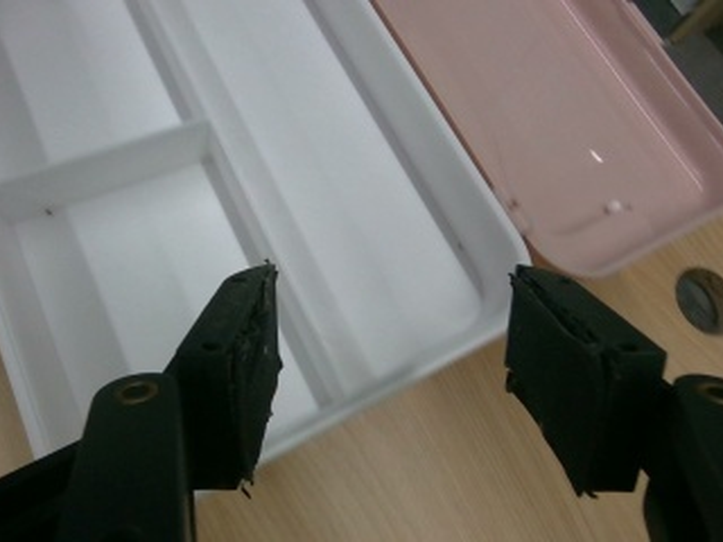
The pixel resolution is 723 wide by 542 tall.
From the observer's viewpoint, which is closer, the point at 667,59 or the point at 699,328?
the point at 667,59

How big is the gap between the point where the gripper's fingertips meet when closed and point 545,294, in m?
0.036

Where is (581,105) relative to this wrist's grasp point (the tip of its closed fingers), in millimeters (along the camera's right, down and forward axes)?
(112, -96, 153)

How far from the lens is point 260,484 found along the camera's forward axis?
0.247m

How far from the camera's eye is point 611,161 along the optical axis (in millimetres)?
255

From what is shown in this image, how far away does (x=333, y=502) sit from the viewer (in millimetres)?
250

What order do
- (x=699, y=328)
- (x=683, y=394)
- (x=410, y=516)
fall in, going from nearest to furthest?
1. (x=683, y=394)
2. (x=410, y=516)
3. (x=699, y=328)

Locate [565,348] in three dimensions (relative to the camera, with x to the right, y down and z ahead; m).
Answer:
(0.033, 0.012, 0.079)

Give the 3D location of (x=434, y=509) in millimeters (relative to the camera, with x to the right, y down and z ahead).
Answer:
(38, 126, 259)

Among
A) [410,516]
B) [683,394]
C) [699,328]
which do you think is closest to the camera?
[683,394]

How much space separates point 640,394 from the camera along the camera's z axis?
7.0 cm

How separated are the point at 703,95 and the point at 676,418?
5.134 feet

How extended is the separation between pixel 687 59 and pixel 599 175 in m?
1.414

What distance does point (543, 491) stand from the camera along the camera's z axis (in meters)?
0.273

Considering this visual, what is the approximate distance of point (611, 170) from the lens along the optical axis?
0.828ft

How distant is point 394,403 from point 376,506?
54mm

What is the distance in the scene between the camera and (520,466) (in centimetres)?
27.5

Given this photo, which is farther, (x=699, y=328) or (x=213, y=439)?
(x=699, y=328)

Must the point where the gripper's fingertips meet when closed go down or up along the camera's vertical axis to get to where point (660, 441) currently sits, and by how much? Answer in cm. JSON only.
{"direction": "down", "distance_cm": 1.7}

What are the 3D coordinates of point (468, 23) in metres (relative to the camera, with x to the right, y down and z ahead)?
(0.059, -0.136, 0.270)

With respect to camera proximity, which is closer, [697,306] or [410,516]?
[410,516]

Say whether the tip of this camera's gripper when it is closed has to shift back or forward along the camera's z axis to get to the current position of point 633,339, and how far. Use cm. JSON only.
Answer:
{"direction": "back", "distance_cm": 4.0}

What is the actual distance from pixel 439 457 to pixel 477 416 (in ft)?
0.106

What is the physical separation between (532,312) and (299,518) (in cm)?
20.4

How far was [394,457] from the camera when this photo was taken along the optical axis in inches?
10.38

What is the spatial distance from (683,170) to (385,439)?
213 millimetres

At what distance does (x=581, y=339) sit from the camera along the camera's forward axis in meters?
0.077
